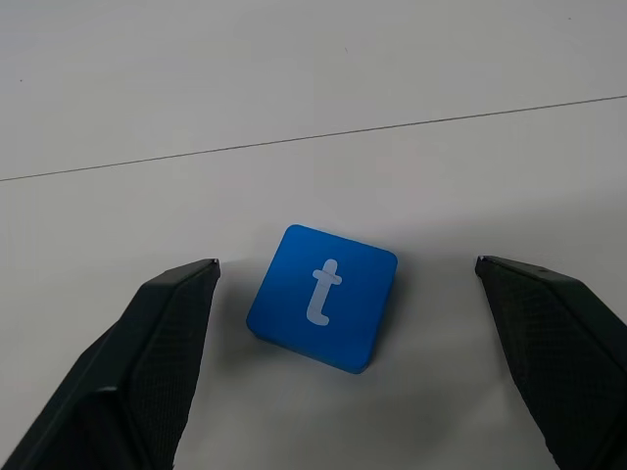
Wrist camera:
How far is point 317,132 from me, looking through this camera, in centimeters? That's 14.1 cm.
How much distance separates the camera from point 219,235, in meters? 0.122 m.
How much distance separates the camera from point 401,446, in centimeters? 9.1 cm or so.
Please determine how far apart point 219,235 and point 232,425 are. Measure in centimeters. Approximately 5.6 cm.
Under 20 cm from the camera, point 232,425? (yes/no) yes
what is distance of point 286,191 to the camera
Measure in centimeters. It's roughly 12.9 cm from the lens.
